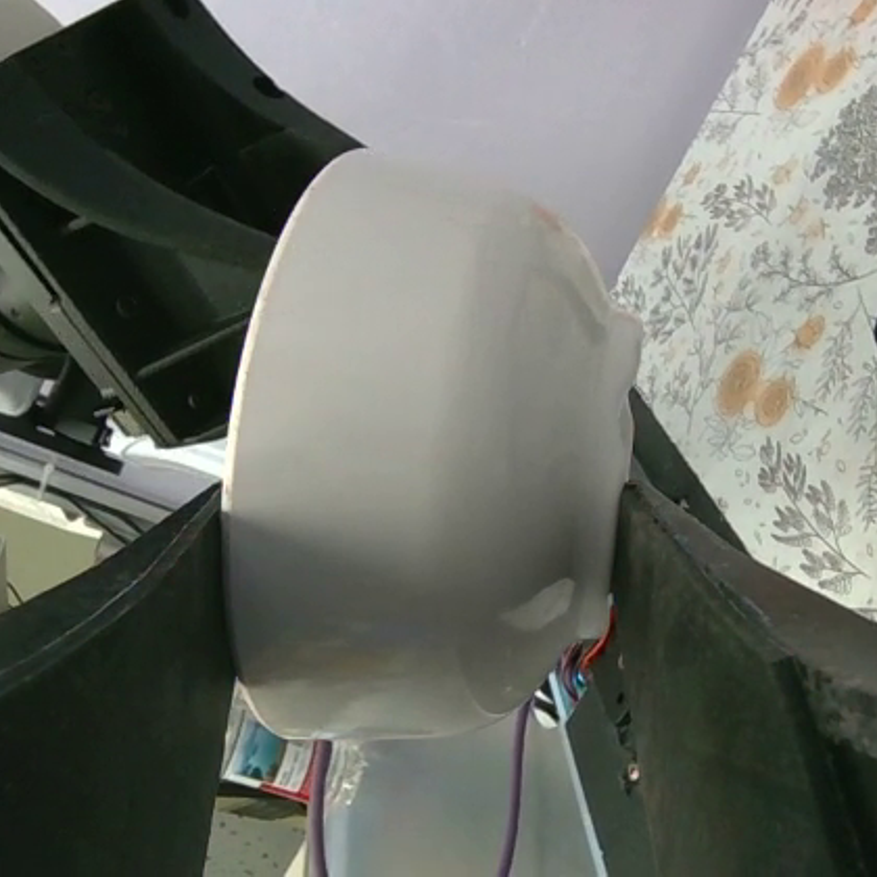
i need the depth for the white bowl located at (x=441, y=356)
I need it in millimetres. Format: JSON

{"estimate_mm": 124}

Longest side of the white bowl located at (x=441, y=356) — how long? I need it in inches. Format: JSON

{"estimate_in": 3.4}

